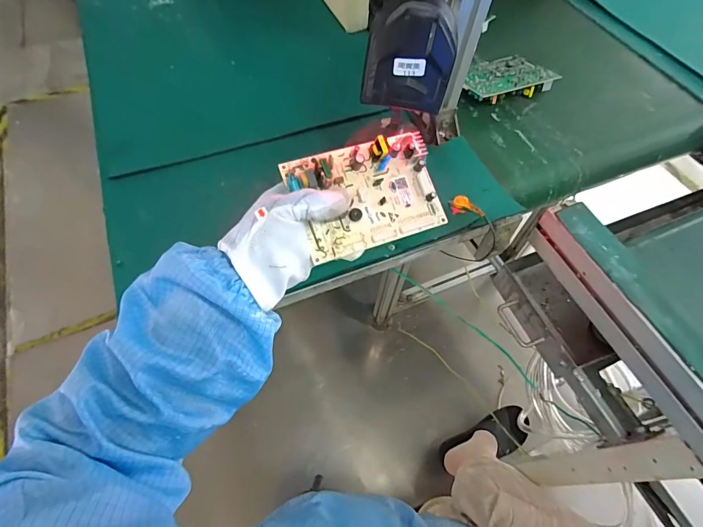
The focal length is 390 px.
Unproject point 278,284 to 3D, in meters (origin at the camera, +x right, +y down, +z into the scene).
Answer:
(-0.062, 0.018, 0.330)

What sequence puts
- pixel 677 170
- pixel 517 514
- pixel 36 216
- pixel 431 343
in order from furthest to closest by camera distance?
pixel 677 170 > pixel 36 216 > pixel 431 343 > pixel 517 514

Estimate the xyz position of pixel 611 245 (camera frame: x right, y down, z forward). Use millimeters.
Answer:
(276, -19, 415)

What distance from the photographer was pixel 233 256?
0.999 feet

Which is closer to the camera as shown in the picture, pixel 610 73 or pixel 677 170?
pixel 610 73

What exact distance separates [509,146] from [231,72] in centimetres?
42.7

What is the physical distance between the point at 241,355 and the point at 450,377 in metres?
0.907

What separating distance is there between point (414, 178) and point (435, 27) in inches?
5.13

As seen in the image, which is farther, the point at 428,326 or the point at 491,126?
the point at 428,326

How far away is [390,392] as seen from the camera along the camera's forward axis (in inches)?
43.61

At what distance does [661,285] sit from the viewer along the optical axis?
0.389m

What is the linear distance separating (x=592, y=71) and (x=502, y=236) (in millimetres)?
363

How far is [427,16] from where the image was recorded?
294 mm

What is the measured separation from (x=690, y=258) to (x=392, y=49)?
1.242ft

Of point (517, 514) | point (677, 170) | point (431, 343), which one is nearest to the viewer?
point (517, 514)

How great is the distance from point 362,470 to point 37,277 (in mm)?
1169

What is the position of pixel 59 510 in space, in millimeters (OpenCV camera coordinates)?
(-162, 137, 216)

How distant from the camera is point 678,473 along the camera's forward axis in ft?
1.309

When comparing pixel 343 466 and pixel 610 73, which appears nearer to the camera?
pixel 610 73

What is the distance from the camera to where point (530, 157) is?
522 mm

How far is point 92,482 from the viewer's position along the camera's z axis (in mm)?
238

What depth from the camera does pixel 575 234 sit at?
0.422 m

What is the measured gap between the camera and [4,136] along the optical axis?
1.545m
